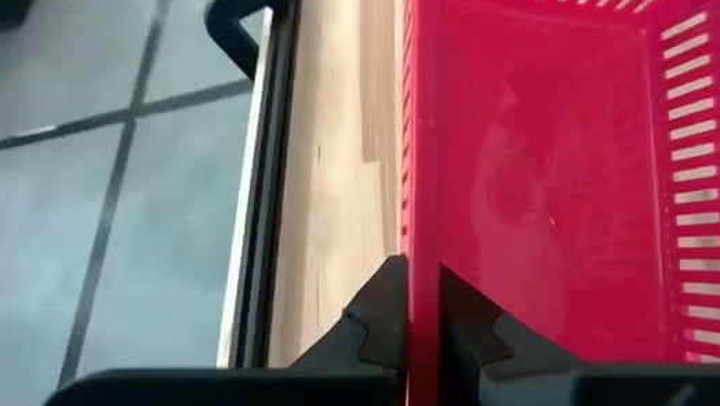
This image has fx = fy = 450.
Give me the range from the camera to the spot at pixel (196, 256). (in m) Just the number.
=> 1.528
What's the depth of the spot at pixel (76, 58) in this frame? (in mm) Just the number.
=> 2410
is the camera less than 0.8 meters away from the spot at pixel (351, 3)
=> Yes
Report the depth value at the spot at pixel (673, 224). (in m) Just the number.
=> 0.191
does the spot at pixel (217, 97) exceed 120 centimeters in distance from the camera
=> Yes
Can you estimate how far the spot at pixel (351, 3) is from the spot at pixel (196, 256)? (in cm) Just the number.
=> 128.5
